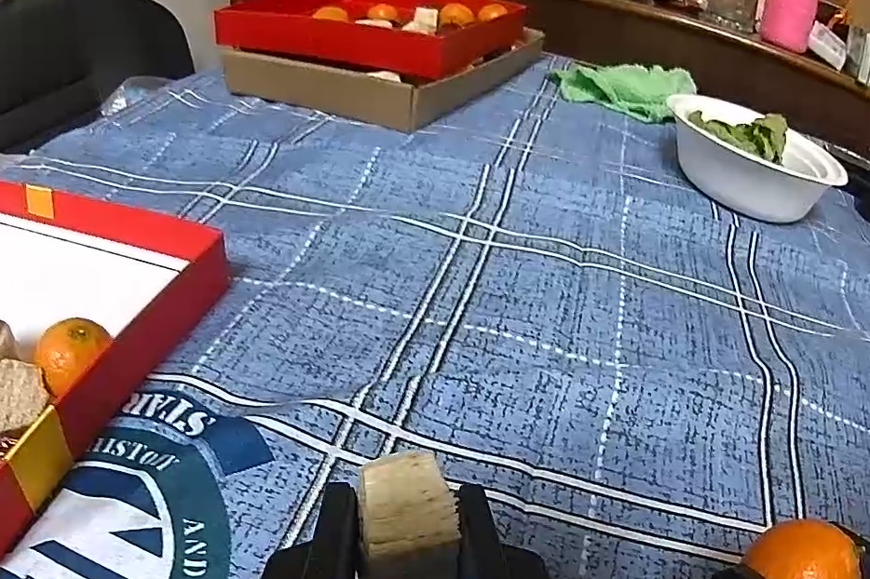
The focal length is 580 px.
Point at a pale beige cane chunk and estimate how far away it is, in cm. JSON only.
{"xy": [408, 519], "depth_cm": 10.3}
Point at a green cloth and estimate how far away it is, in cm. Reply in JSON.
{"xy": [622, 83], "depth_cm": 48.5}
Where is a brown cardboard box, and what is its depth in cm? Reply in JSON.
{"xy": [378, 83], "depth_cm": 39.2}
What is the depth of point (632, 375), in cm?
21.8
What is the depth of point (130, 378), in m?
0.202
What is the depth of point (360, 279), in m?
0.262
